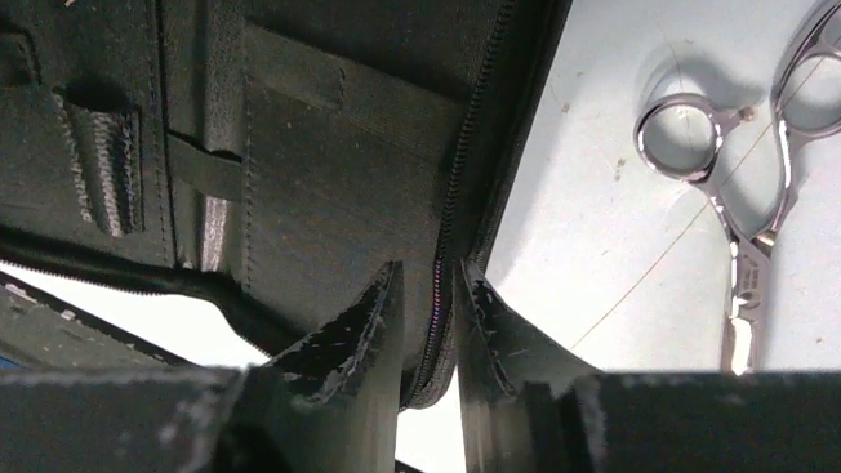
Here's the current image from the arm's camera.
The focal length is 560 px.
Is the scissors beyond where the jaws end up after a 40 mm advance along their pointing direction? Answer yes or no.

no

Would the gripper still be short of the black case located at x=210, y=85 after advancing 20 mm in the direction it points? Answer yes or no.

yes

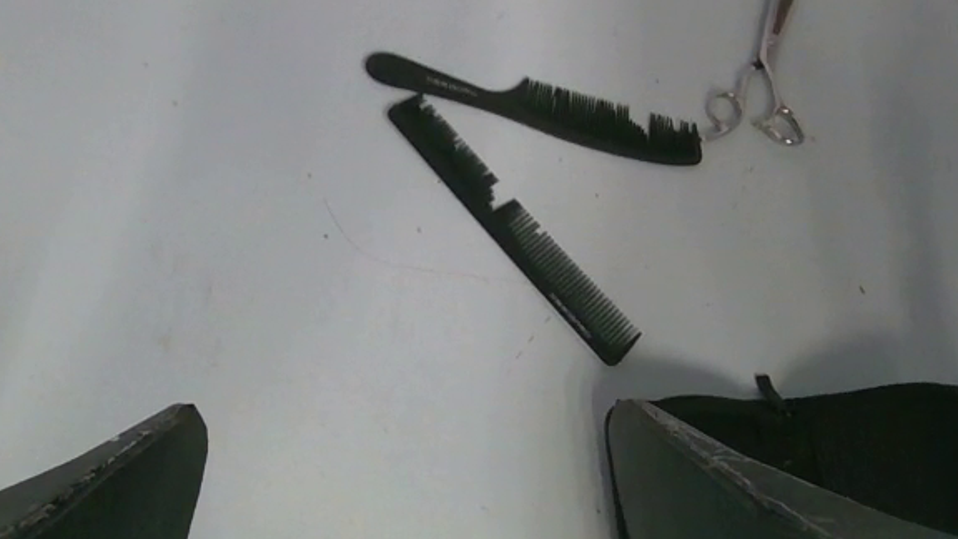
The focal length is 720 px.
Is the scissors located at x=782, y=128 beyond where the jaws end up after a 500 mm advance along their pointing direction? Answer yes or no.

no

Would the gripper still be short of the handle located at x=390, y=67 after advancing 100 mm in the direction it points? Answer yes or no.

yes

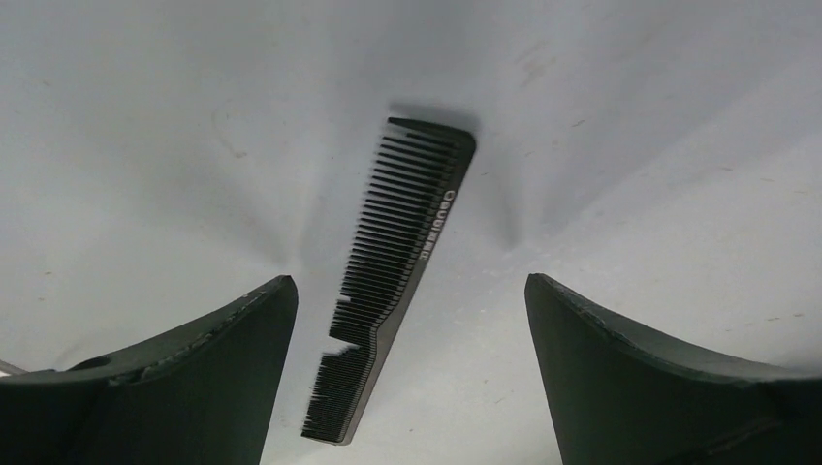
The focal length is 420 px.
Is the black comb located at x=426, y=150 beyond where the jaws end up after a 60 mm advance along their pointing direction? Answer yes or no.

no

